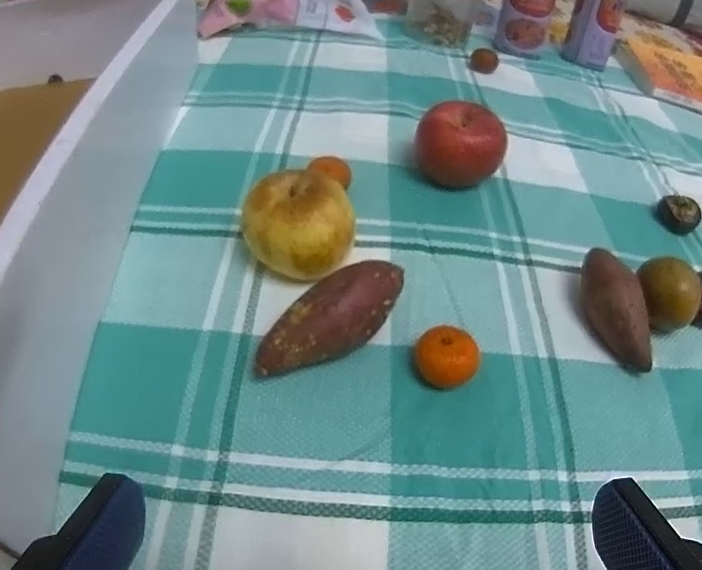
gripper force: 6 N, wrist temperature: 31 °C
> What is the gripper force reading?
6 N
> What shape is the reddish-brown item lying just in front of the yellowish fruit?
Long with tapered ends
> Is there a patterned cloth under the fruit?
Yes, there is.
> Along the viewing direction, how far away is the brown-green round fruit at (669, 292)?
29.8 cm
> For the log: distance between pixel (649, 207) and the brown-green round fruit at (669, 292)?
15.6 cm
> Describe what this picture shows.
Several fruits and what look like sweet potatoes are spread out on a green and white checked cloth, with some packages and containers at the back and two dark gripper tips at the bottom.
> Please report the distance between the lens and the red apple at (459, 144).
36.9 cm
> How far into the scene is the white open box at (19, 235), counting from the camera?
19.5 cm
